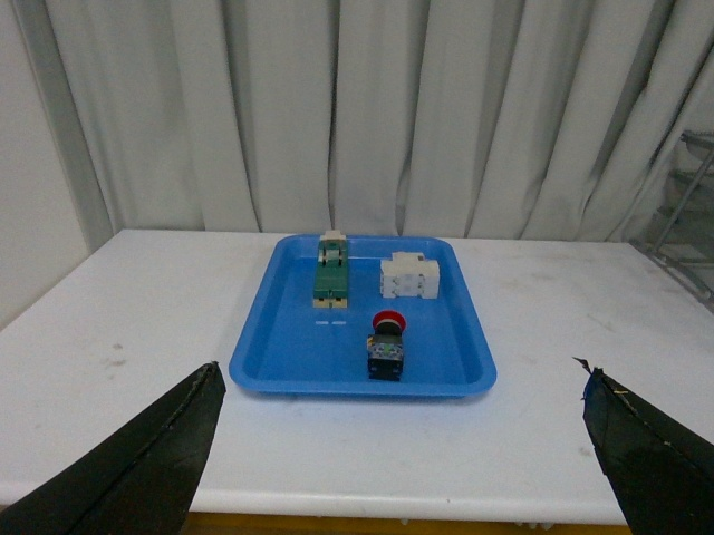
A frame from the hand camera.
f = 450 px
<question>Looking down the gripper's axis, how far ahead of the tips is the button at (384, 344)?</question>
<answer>28.4 cm.</answer>
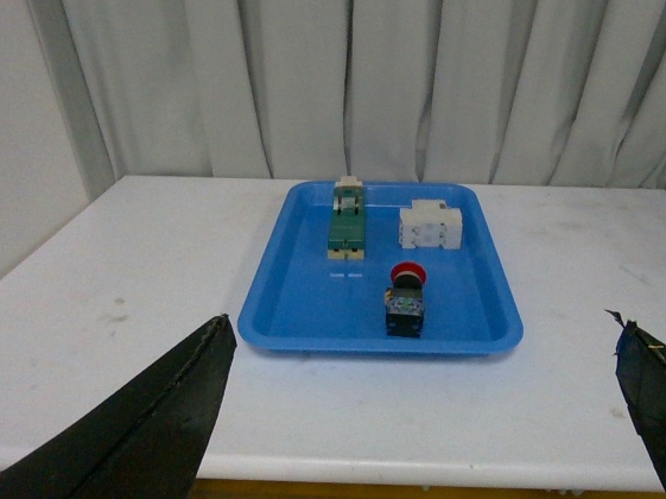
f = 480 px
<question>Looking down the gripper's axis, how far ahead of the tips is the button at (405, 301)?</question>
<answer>27.8 cm.</answer>
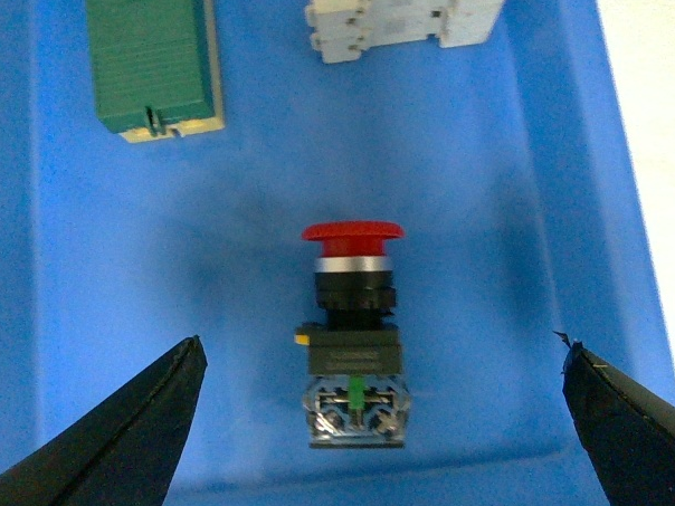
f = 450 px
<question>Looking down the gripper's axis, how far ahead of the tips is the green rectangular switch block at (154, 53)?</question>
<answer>10.7 cm.</answer>
